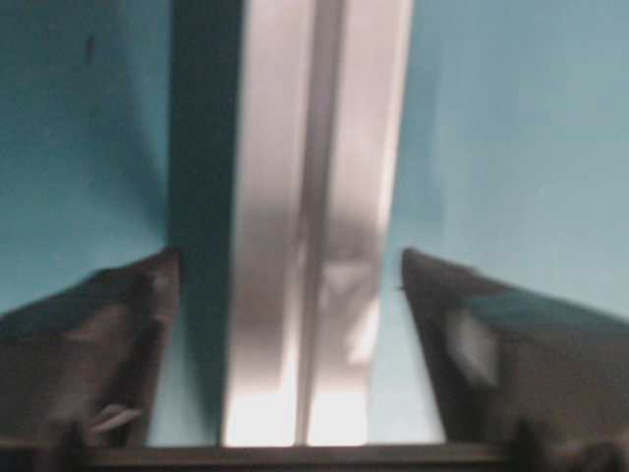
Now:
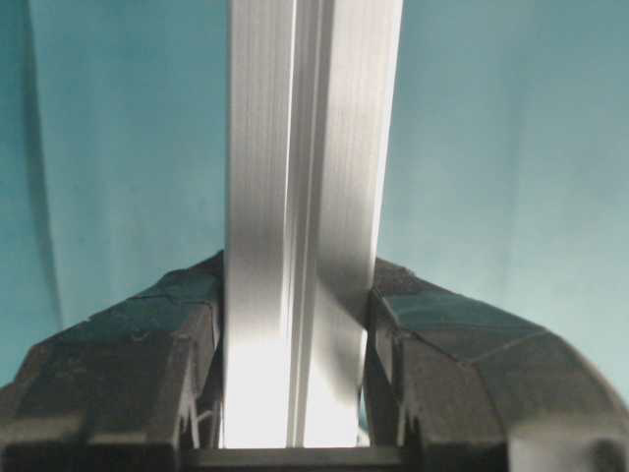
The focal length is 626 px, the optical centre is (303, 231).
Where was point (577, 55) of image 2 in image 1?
out of view
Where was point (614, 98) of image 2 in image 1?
out of view
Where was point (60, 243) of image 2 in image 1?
out of view
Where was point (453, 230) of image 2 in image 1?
out of view
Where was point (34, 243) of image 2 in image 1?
out of view
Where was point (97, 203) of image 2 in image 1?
out of view
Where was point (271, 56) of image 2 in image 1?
moved
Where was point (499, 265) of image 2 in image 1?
out of view
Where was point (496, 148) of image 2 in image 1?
out of view
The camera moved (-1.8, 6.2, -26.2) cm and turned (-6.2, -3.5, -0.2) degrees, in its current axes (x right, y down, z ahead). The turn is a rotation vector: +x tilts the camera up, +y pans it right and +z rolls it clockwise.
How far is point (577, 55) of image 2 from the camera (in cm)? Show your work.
Same point in image 1: out of view, so can't triangulate
Depth ≈ 43.7 cm
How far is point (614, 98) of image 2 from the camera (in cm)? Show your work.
Same point in image 1: out of view, so can't triangulate
Depth ≈ 44.6 cm
